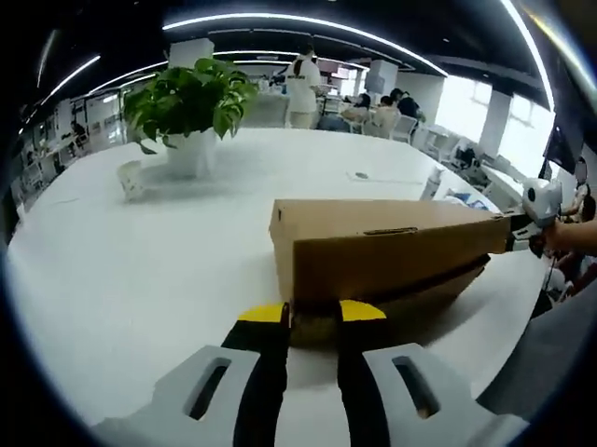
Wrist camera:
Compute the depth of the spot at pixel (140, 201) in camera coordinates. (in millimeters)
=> Roughly 342 millimeters from the viewpoint.
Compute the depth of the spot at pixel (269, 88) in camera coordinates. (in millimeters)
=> Roughly 4756 millimeters from the viewpoint.
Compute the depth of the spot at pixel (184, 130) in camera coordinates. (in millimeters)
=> Roughly 341 millimeters from the viewpoint.
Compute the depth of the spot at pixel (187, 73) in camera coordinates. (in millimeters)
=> Roughly 250 millimeters from the viewpoint.
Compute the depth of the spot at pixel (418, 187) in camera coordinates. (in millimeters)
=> Roughly 571 millimeters from the viewpoint.
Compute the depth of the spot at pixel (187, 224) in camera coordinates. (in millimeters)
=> Roughly 312 millimeters from the viewpoint.
